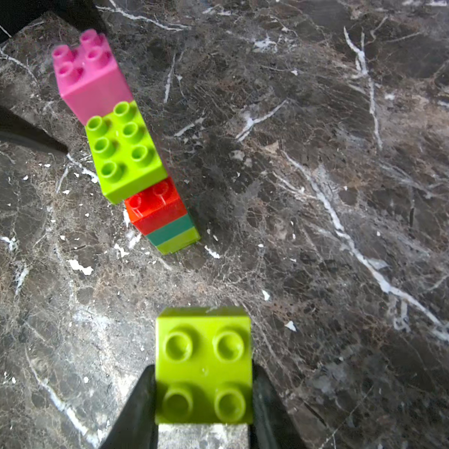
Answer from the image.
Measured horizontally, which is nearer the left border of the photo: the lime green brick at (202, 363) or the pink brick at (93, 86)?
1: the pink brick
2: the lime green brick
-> 1
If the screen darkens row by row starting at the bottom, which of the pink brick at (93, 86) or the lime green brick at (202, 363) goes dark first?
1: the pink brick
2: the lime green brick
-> 2
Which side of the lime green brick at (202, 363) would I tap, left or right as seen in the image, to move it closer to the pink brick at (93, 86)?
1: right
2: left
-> 1
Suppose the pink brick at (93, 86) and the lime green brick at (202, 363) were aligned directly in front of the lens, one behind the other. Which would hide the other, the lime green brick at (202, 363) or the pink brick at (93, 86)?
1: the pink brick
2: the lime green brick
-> 2
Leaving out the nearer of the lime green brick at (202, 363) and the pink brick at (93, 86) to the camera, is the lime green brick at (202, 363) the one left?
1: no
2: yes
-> 1
